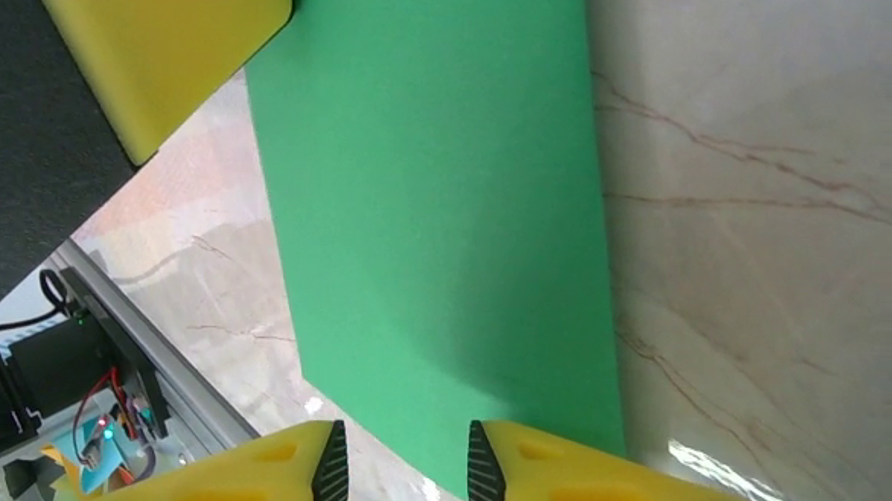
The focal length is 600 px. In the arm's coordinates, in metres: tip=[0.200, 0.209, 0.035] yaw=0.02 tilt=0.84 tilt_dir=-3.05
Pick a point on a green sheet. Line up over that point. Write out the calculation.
Green sheet: at (423, 116)
Where the gripper would land: (515, 368)
Offset right in the image ≈ -0.024 m
Offset up in the image ≈ 0.041 m
Image right, in the arm's axes = (cos(yaw), sin(yaw)) = (cos(0.02), sin(0.02)) = (1.000, 0.020)
Image up, in the arm's axes = (-sin(yaw), cos(yaw)) = (-0.020, 1.000)
Move = offset right · image right + offset up · image up = -0.024 · (1.000, 0.020) + 0.041 · (-0.020, 1.000) = (-0.025, 0.041) m
New position = tip + move = (0.200, 0.209) + (-0.025, 0.041) = (0.175, 0.250) m
Length of the move = √((-0.025)² + 0.041²) = 0.048 m
Lined up to begin with (within 0.02 m)? 0.048 ≥ 0.02, so no
